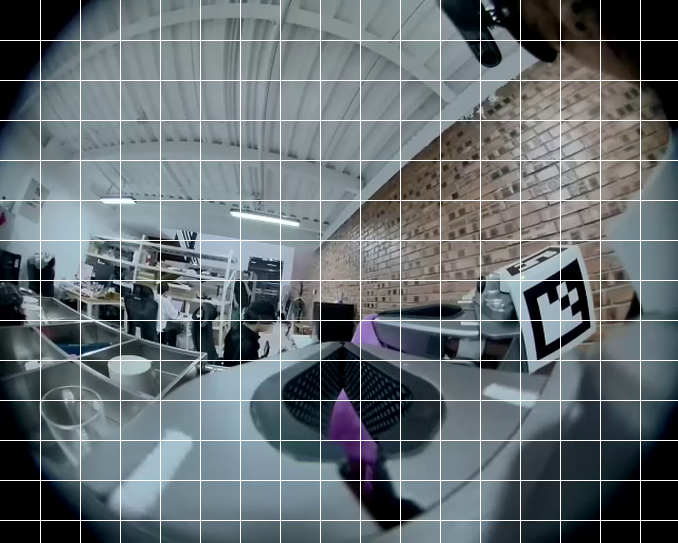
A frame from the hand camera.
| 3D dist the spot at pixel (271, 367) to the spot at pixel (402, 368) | 66mm |
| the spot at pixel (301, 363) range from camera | 75mm |
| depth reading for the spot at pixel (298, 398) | 62mm |
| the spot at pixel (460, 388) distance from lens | 49mm |
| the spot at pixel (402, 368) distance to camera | 70mm |
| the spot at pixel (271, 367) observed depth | 69mm |
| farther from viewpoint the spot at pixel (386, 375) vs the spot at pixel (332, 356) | the spot at pixel (332, 356) |
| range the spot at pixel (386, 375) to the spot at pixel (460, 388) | 35mm |
